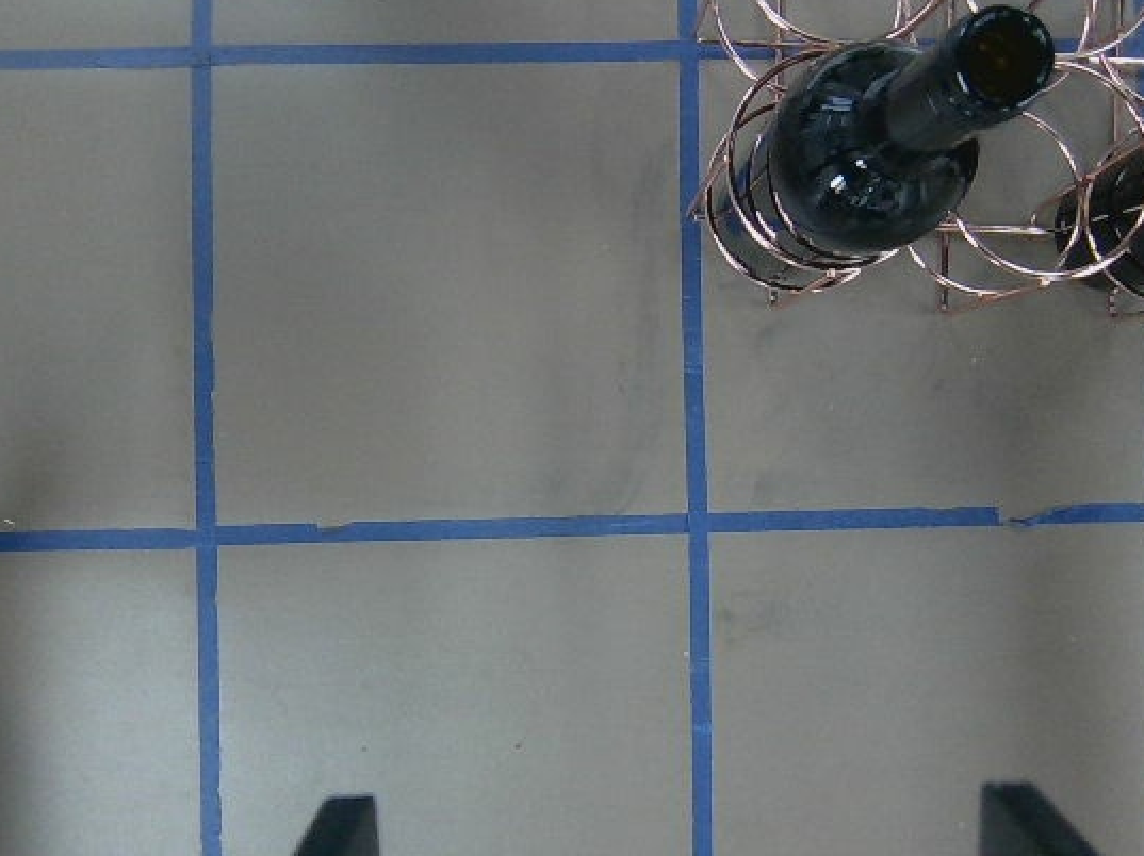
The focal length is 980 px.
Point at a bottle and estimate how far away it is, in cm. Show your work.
Location: (861, 160)
Opposite edges: (815, 64), (971, 179)
Size in the image = sqrt((971 - 815)^2 + (179 - 64)^2) = 194 px
Real size ≈ 6.5 cm
Distance = focal length * real size / size in the image = 980 * 6.5 / 194 = 32.8 cm
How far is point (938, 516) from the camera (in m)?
0.501
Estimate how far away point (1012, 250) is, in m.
0.502
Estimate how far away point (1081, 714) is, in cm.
50.3
